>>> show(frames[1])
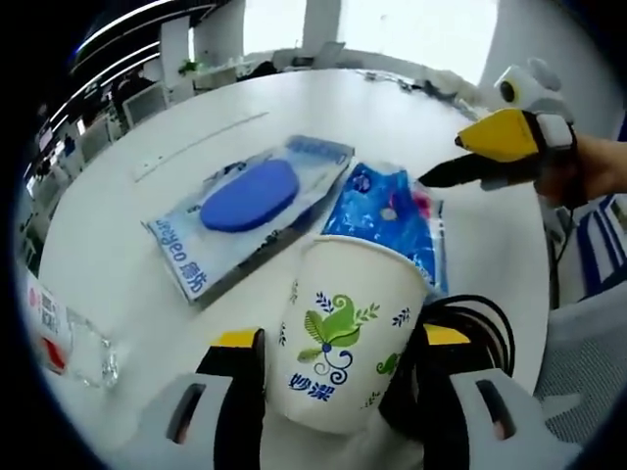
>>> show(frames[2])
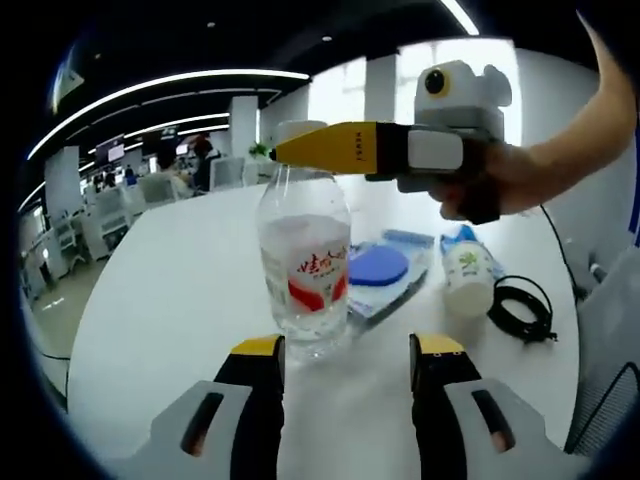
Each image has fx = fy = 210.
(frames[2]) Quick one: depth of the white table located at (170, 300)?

20.8cm

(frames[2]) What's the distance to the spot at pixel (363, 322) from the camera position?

20.8cm

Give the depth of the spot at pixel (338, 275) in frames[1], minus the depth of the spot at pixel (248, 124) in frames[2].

-442.4cm

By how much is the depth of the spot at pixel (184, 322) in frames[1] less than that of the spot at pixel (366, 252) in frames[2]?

20.4cm

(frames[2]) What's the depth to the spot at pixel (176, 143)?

207.5cm

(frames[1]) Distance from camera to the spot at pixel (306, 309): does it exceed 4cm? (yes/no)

yes

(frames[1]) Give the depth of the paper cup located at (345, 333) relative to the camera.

7.9cm

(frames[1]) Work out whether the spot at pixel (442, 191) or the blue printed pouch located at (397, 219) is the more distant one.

the spot at pixel (442, 191)

